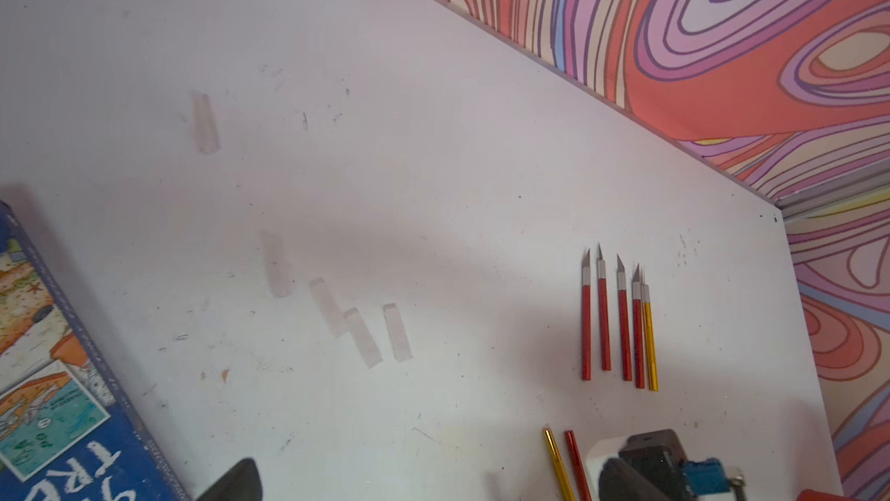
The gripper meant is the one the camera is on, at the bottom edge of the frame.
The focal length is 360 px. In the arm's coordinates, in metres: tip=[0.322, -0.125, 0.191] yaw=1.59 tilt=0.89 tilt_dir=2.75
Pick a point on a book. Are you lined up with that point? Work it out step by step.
Book: pixel (51, 489)
Going straight down, the gripper lands at: (316, 437)
Gap right in the picture ~ -0.125 m
Gap up in the picture ~ -0.016 m
Picture right, in the arm's axes = (cos(yaw), sin(yaw)) = (cos(1.59), sin(1.59)) = (-0.019, 1.000)
Picture up, in the arm's axes = (-sin(yaw), cos(yaw)) = (-1.000, -0.019)
Move = gap right * picture right + gap up * picture up = -0.125 * (-0.019, 1.000) + (-0.016) * (-1.000, -0.019) = (0.018, -0.125) m
Target = tip + move = (0.322, -0.125) + (0.018, -0.125) = (0.340, -0.250) m
Length of the move = sqrt(0.018**2 + (-0.125)**2) = 0.126 m
Lined up (within 0.02 m)? 0.126 >= 0.02, so no
